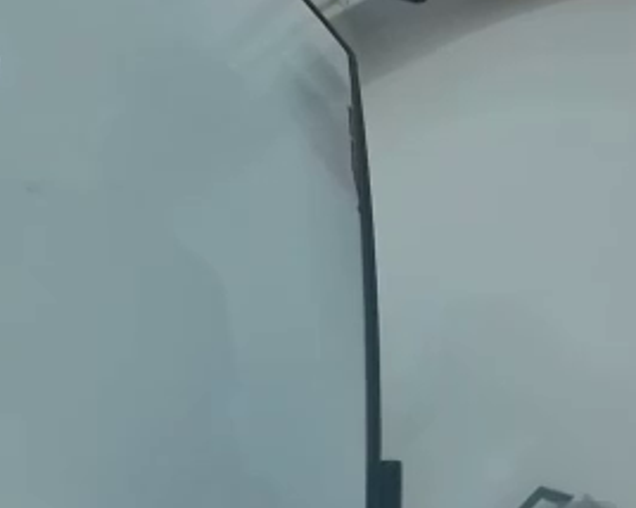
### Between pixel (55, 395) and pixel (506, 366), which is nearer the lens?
That's pixel (55, 395).

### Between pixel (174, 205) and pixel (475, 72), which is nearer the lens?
That's pixel (174, 205).

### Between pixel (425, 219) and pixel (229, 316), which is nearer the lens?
That's pixel (229, 316).

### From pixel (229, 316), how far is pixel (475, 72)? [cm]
Around 147.3 centimeters.

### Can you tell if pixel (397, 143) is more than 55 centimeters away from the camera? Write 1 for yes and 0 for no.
1

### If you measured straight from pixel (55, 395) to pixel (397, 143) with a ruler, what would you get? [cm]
My estimate is 133.7 centimeters.

